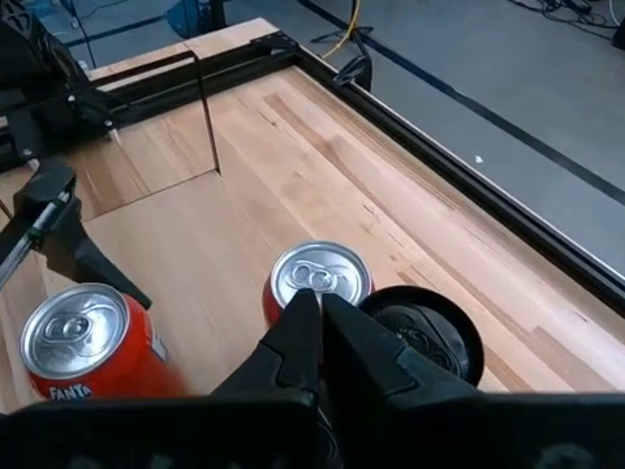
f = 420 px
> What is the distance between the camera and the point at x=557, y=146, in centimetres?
193 centimetres, roughly.
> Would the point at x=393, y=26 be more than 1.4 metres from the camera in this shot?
Yes
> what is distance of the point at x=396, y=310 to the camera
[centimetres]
18 centimetres from the camera.
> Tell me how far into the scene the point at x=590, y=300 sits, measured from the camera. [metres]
Its depth is about 0.42 metres.
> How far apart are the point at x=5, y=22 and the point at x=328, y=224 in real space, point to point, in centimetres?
Straight line: 40 centimetres.
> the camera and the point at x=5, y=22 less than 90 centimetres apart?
Yes
